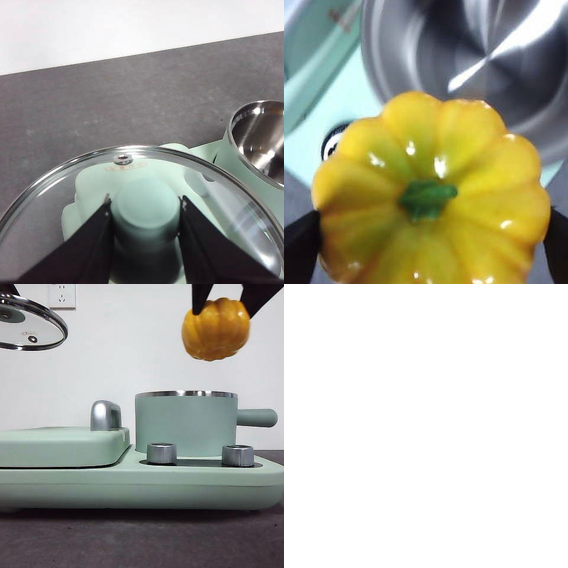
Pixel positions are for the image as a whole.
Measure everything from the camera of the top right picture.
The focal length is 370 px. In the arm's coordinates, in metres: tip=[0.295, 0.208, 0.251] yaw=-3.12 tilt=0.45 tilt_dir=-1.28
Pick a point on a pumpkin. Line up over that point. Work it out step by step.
Pumpkin: pixel (430, 205)
Spot straight below the gripper: (433, 222)
Gap right in the picture ≈ 0.001 m
Gap up in the picture ≈ 0.009 m
Picture right, in the arm's axes = (cos(yaw), sin(yaw)) = (cos(-3.12), sin(-3.12)) = (-1.000, -0.022)
Picture up, in the arm's axes = (-sin(yaw), cos(yaw)) = (0.022, -1.000)
Move = gap right · picture right + gap up · picture up = 0.001 · (-1.000, -0.022) + 0.009 · (0.022, -1.000) = (-0.001, -0.009) m
New position = tip + move = (0.295, 0.208) + (-0.001, -0.009) = (0.294, 0.199) m
Length of the move = √((-0.001)² + (-0.009)²) = 0.009 m
Lined up before the move (within 0.02 m)? 0.009 < 0.02, so yes
